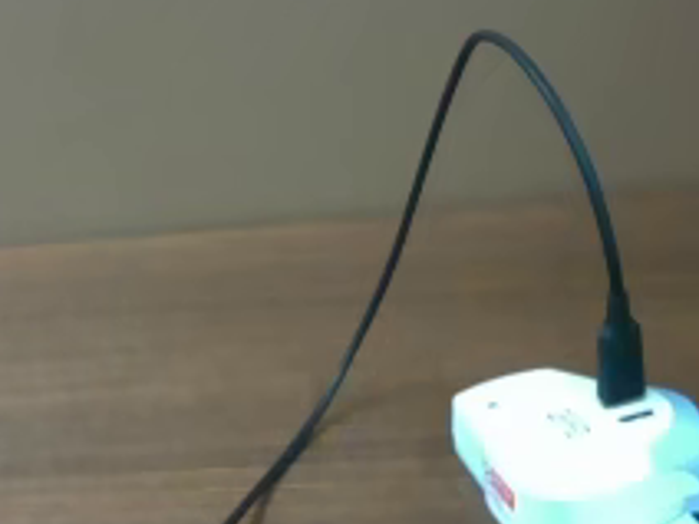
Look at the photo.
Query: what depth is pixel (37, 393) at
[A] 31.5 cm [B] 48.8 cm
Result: [B] 48.8 cm
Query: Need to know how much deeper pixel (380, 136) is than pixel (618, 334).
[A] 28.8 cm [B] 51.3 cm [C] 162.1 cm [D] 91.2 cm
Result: [A] 28.8 cm
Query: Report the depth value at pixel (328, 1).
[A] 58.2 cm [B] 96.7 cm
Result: [A] 58.2 cm
